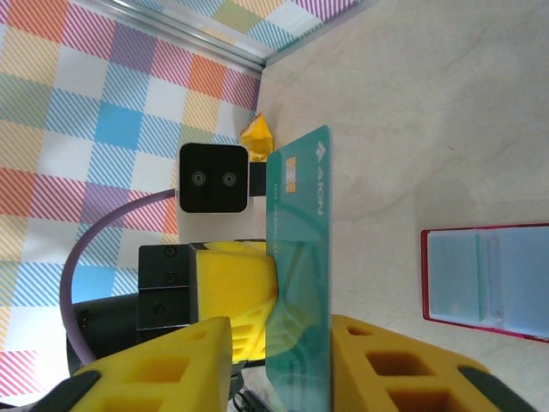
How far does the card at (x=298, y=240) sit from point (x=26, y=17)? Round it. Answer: 81 cm.
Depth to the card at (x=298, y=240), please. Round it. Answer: 10 cm.
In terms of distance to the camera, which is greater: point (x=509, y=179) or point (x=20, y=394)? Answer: Point (x=20, y=394).
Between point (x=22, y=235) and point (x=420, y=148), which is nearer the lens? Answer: Point (x=420, y=148).
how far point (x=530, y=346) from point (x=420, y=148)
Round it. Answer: 24 cm.
